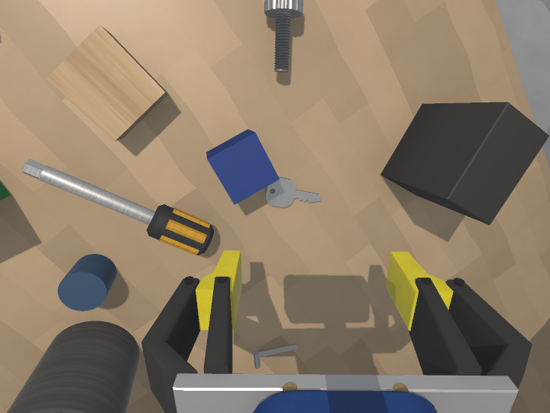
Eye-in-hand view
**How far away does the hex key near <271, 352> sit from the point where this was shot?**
28.4 cm.

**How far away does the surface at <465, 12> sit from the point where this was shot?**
23.9 cm.

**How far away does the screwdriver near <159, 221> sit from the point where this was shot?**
21.0 cm.

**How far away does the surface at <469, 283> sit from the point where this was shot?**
31.6 cm.

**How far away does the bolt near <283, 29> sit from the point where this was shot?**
20.1 cm.

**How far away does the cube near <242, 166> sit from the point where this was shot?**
20.2 cm.

